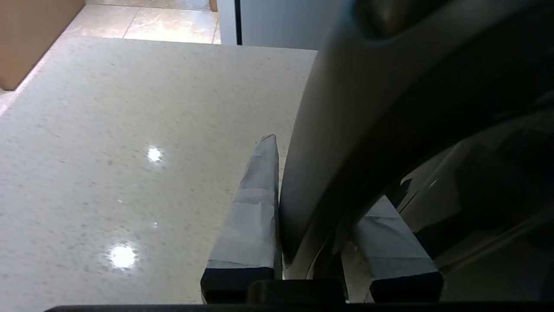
From the viewpoint of this photo, the surface at 112,177 is 292 millimeters away.
The surface at 114,273 is at a depth of 239 millimeters.
The camera is separated from the surface at 119,297 by 229 millimeters.
Between the surface at 98,59 and the surface at 97,175, the one lying at greater depth is the surface at 98,59.
Of the surface at 88,174 and the surface at 15,281, the more distant from the viewpoint is the surface at 88,174.
The distance of the surface at 112,177 from the surface at 98,59 is about 216 millimeters.
